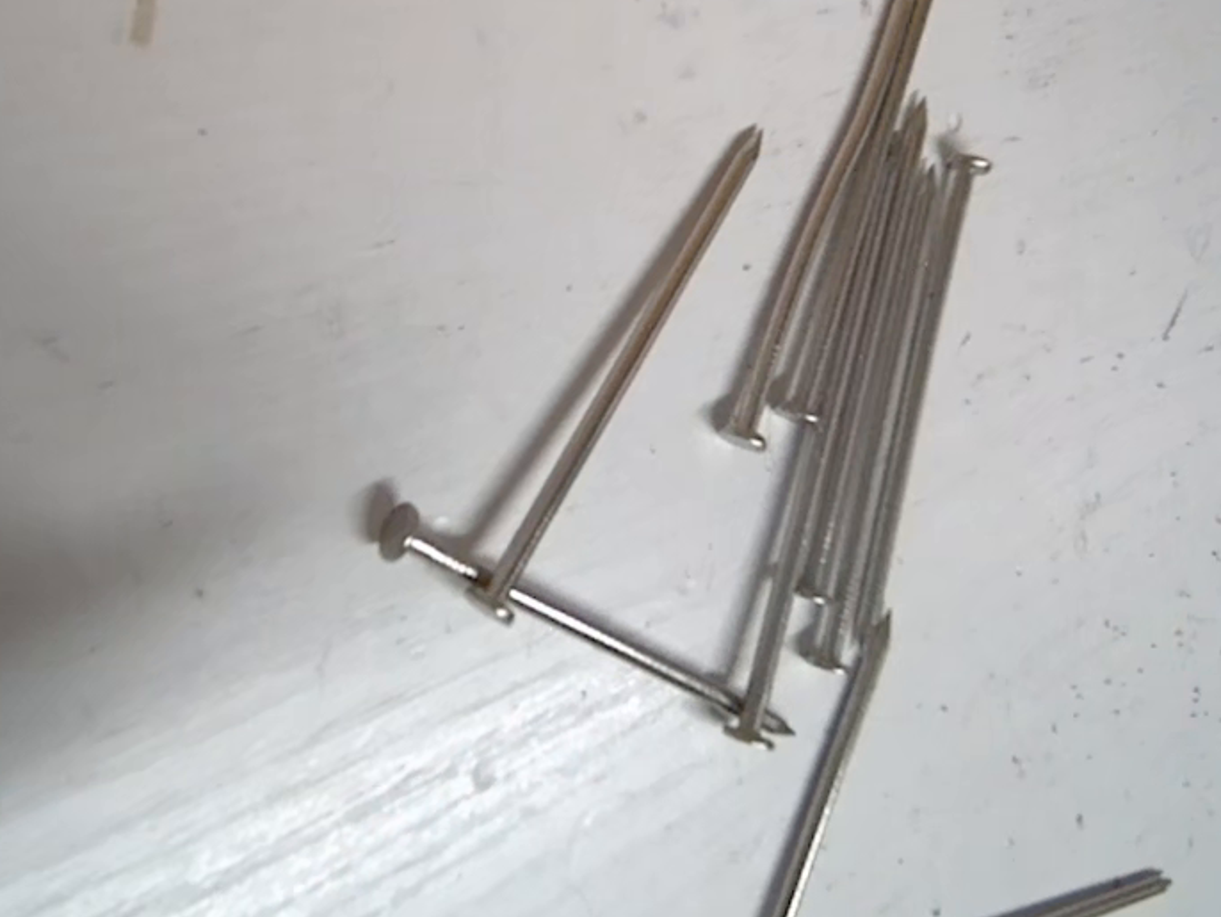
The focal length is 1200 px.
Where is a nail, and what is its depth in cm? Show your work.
Location: (732, 175)
Opposite edges: (489, 610), (751, 127)
Size in the image = √((751 − 489)² + (610 − 127)²) = 549 px
Physical size ≈ 7.3 cm
Depth = focal length × physical size ÷ size in the image = 1200 × 7.3 ÷ 549 = 16.0 cm
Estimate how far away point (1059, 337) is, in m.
0.209
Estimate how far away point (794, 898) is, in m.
0.181
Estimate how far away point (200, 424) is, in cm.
13.5
